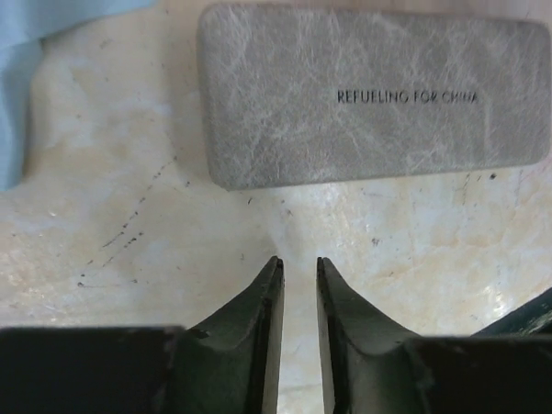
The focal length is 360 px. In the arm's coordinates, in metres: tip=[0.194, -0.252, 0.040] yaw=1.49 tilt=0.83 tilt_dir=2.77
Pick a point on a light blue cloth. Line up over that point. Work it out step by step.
Light blue cloth: at (28, 20)
Spot straight below the gripper: (284, 255)
Error right in the picture: about -0.092 m
Error up in the picture: about 0.087 m
Picture right, in the arm's axes = (cos(yaw), sin(yaw)) = (cos(1.49), sin(1.49)) = (0.081, 0.997)
Picture up, in the arm's axes = (-sin(yaw), cos(yaw)) = (-0.997, 0.081)
Move = error right * picture right + error up * picture up = -0.092 * (0.081, 0.997) + 0.087 * (-0.997, 0.081) = (-0.094, -0.085) m
Goal = tip + move = (0.194, -0.252) + (-0.094, -0.085) = (0.100, -0.337) m
Length of the move = sqrt((-0.094)^2 + (-0.085)^2) = 0.127 m
Lined up before the move (within 0.02 m)? 0.127 >= 0.02, so no
